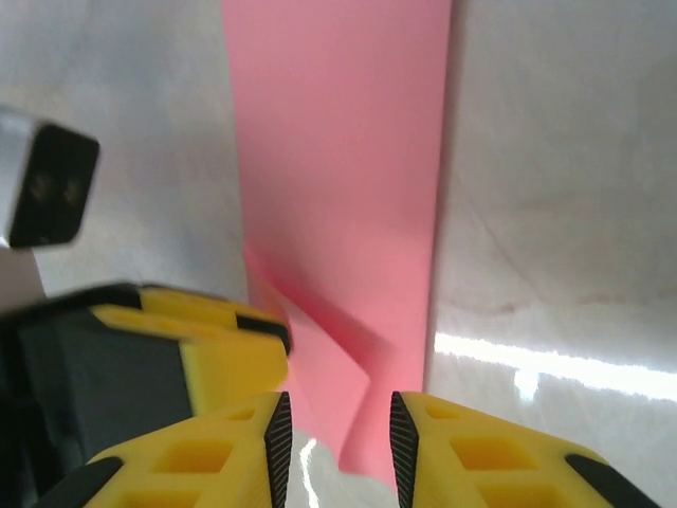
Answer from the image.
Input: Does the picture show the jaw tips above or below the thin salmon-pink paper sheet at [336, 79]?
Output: below
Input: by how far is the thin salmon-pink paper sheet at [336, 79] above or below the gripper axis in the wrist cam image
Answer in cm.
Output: 6.4 up
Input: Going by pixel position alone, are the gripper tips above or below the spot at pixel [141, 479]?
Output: above
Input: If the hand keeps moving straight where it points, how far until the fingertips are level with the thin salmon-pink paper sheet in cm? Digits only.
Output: 8.2
